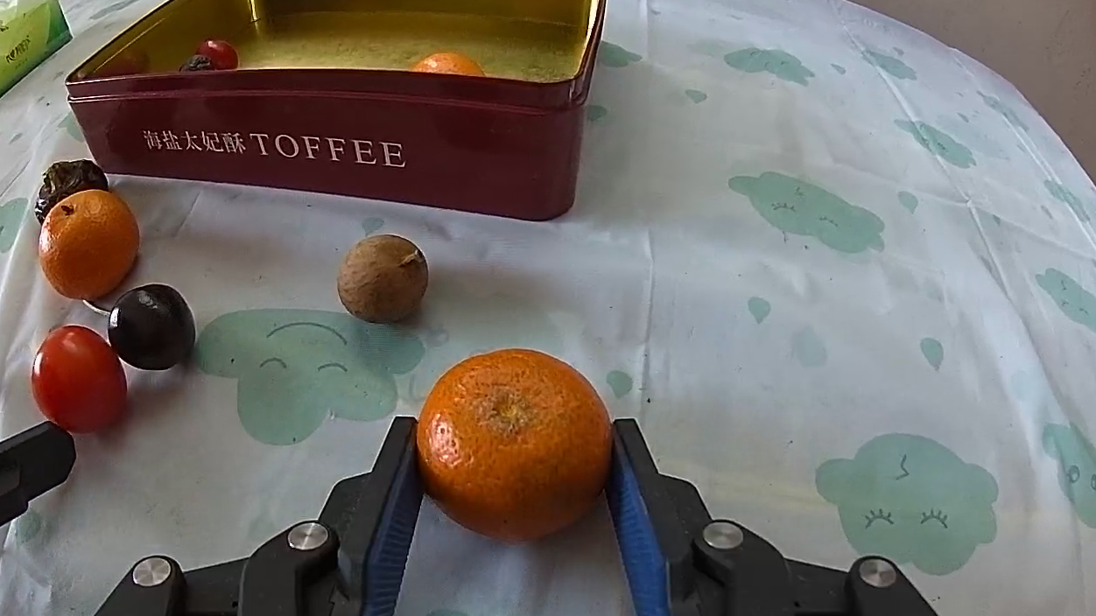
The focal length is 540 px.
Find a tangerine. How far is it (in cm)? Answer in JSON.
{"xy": [515, 428], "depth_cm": 10.0}
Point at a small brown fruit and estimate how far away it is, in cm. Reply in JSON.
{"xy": [383, 277], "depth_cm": 13.9}
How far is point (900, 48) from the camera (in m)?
0.35
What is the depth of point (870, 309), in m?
0.16
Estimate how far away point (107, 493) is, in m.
0.11
